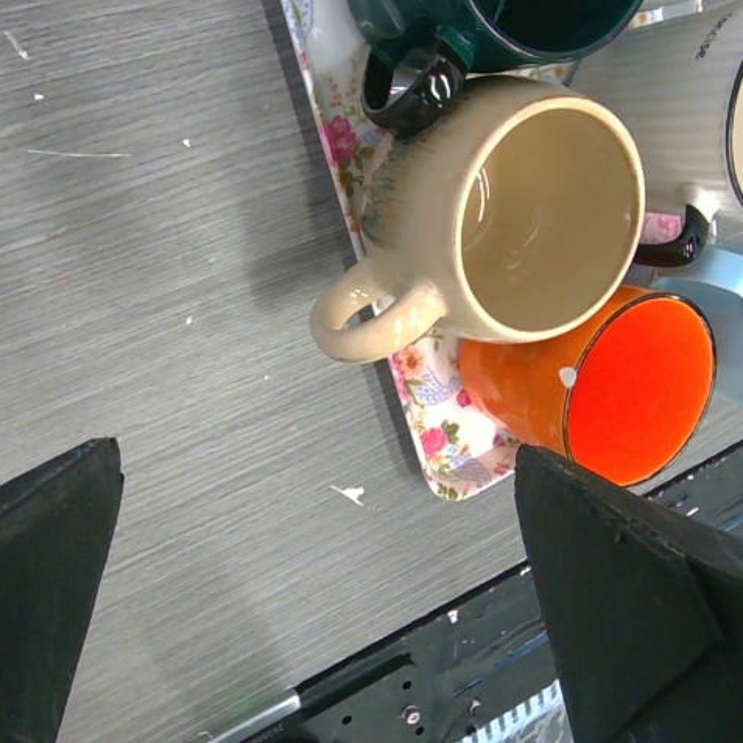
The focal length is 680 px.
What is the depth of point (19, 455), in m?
0.279
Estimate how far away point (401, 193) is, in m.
0.240
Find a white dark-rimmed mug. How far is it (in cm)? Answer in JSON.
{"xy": [737, 84], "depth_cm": 24.2}
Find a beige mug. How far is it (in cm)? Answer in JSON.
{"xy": [503, 197], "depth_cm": 29.4}
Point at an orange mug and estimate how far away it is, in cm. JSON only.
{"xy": [600, 391], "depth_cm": 27.6}
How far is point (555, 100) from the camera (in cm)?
22.2
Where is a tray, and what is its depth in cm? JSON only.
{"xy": [466, 446], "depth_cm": 36.8}
